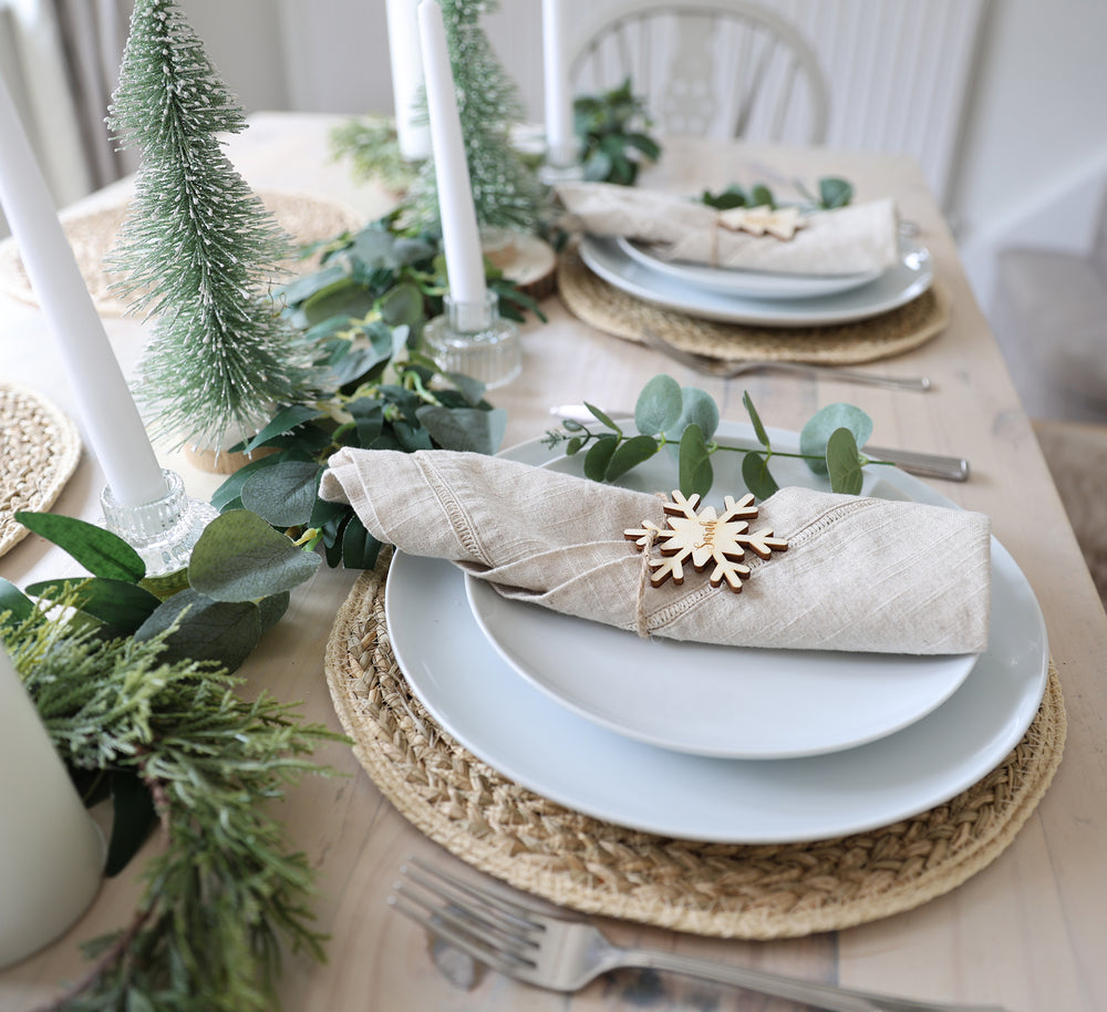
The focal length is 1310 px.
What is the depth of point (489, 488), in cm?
63.8
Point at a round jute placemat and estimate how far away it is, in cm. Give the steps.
Pixel: (648, 858)
Opposite edges: (360, 759), (985, 864)
Size in the image = √((985 - 360)² + (864 - 759)²) = 634 px
True size ≈ 26.1 cm
Distance from the camera = focal length · true size / size in the image = 1310 · 26.1 / 634 = 53.9 cm
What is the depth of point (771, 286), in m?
0.92
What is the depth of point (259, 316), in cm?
71.2
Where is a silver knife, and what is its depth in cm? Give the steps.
Pixel: (876, 454)
Opposite edges: (550, 411), (965, 471)
Size in the image = √((965 - 550)² + (471 - 411)²) = 419 px
True size ≈ 24.8 cm
Distance from the camera = focal length · true size / size in the image = 1310 · 24.8 / 419 = 77.5 cm
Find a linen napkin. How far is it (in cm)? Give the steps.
Pixel: (602, 570)
Opposite edges: (320, 493), (984, 603)
Size in the image = √((984 - 320)² + (603 - 493)²) = 673 px
True size ≈ 31.0 cm
Distance from the camera = focal length · true size / size in the image = 1310 · 31.0 / 673 = 60.3 cm
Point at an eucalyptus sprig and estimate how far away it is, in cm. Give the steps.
Pixel: (700, 444)
Opposite edges: (547, 434), (872, 461)
Size in the image = √((872 - 547)² + (461 - 434)²) = 326 px
True size ≈ 17.7 cm
Distance from the camera = focal length · true size / size in the image = 1310 · 17.7 / 326 = 71.1 cm
